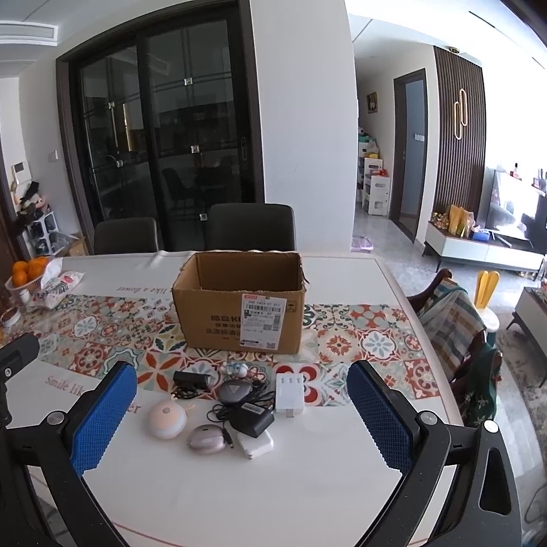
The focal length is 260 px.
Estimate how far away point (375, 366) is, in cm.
45.2
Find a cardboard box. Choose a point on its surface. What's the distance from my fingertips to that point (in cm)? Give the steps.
Where the fingertips would meet: pixel (243, 361), depth ≈ 12.9 cm
Cardboard box: pixel (274, 270), depth ≈ 55.4 cm
Ahead = object depth - fingertip depth = 55.4 - 12.9 = 42.5 cm
Right of the fingertips ≈ 6.9 cm
Down from the fingertips ≈ -7.7 cm
Distance = √(ahead² + right² + down²) = √(42.5² + 6.9² + (-7.7)²) = 43.7 cm
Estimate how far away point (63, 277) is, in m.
0.76
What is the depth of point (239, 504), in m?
0.27
